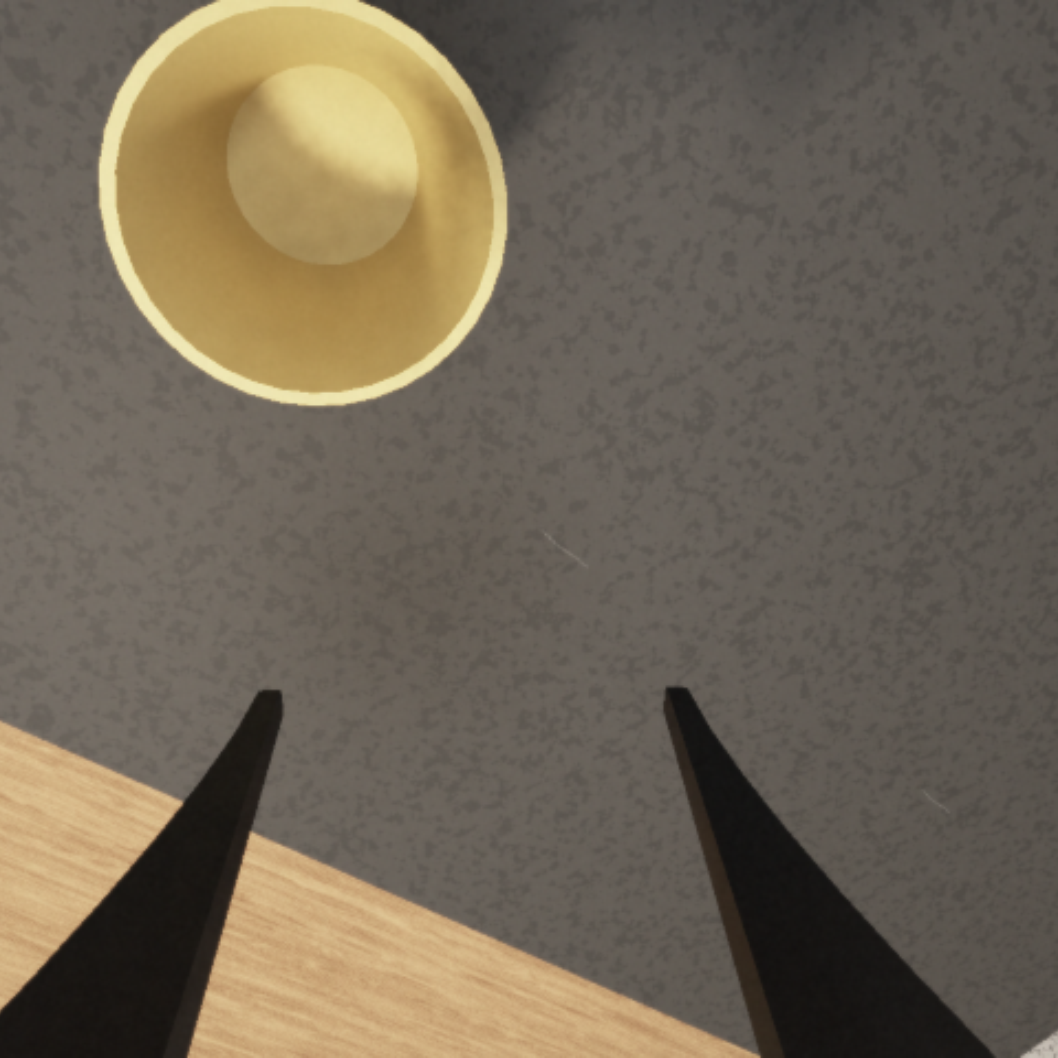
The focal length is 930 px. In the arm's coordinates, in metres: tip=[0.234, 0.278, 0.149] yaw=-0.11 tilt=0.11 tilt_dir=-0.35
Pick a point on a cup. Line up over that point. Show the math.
Cup: pixel (303, 199)
Going straight down, the gripper lands at: (423, 387)
Error right in the image ≈ -0.034 m
Error up in the image ≈ 0.059 m
Image right, in the arm's axes = (cos(yaw), sin(yaw)) = (cos(-0.11), sin(-0.11)) = (0.994, -0.110)
Image up, in the arm's axes = (-sin(yaw), cos(yaw)) = (0.110, 0.994)
Move = error right × image right + error up × image up = -0.034 × (0.994, -0.110) + 0.059 × (0.110, 0.994) = (-0.027, 0.062) m
Goal = tip + move = (0.234, 0.278) + (-0.027, 0.062) = (0.207, 0.340) m
Distance to move = √((-0.027)² + 0.062²) = 0.068 m
Already lined up (within 0.02 m)? 0.068 ≥ 0.02, so no
